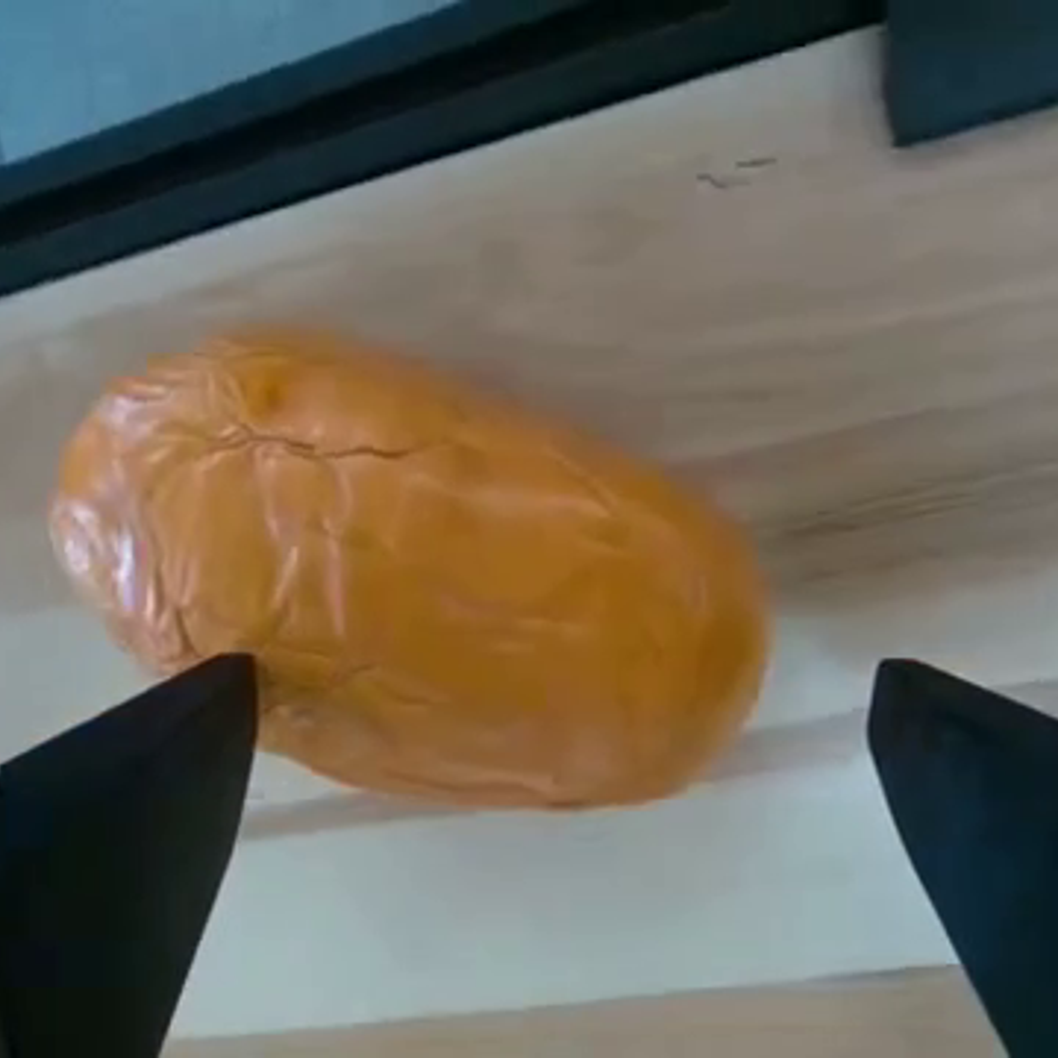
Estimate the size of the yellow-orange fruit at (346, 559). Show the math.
Actual size ≈ 10.0 cm
Opposite edges: (70, 442), (739, 725)
Size in the image = √((739 - 70)² + (725 - 442)²) = 726 px
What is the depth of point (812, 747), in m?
0.14
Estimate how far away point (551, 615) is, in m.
0.12
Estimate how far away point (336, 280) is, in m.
0.14
